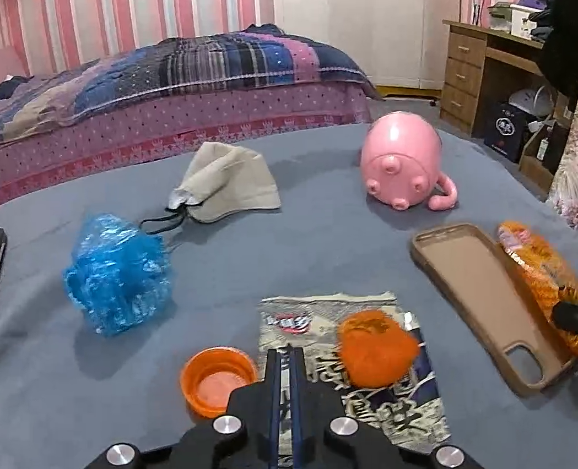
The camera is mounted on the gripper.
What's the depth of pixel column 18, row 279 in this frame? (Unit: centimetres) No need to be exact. Along the camera's viewing axis, pixel column 18, row 279 is 23 centimetres out.
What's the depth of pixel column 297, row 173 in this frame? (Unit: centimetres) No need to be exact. Along the camera's viewing axis, pixel column 297, row 173 is 34 centimetres out.
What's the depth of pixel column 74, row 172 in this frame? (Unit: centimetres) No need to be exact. Along the camera's viewing axis, pixel column 74, row 172 is 103 centimetres out.
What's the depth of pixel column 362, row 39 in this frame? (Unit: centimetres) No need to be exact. Along the camera's viewing axis, pixel column 362, row 39 is 225 centimetres out.
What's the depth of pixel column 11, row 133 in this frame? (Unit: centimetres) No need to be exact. Along the camera's viewing axis, pixel column 11, row 133 is 87 centimetres out.
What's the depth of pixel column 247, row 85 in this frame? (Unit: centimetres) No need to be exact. Along the camera's viewing axis, pixel column 247, row 85 is 102 centimetres out.
